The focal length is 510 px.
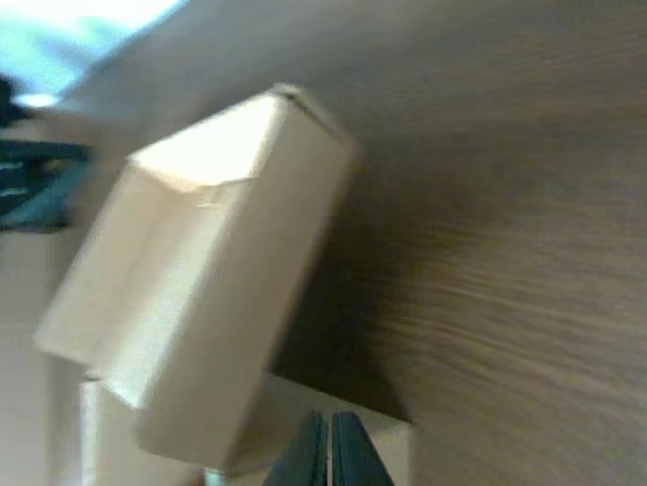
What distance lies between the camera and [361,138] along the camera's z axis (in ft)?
0.89

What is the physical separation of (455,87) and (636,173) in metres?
0.09

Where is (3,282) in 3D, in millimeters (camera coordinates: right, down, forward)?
(-507, 64, 811)

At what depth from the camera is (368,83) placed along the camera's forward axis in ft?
0.87

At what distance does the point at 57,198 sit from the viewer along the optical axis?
16.16 inches

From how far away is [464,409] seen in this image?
0.22 metres

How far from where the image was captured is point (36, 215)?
0.41m

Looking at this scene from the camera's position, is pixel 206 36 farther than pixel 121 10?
No

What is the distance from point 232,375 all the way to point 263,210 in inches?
2.32

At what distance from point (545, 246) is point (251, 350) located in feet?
0.38

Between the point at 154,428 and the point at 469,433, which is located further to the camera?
the point at 469,433

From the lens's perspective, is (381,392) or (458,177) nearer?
(458,177)

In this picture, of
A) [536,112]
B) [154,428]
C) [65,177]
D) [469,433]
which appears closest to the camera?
[154,428]

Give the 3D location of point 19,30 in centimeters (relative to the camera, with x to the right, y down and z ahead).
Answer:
(-35.7, -25.0, 60.1)

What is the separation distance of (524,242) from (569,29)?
7.9 cm

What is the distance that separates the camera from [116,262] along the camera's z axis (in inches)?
13.14

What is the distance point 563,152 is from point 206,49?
327mm

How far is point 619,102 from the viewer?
6.57 inches

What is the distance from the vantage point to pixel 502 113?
20.3 cm

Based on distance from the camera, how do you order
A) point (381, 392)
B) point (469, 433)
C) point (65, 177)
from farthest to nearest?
1. point (65, 177)
2. point (381, 392)
3. point (469, 433)

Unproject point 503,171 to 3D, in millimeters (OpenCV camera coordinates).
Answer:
(72, -28, 202)

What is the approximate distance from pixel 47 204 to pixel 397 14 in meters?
0.31

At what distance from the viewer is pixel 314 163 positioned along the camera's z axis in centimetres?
19.4
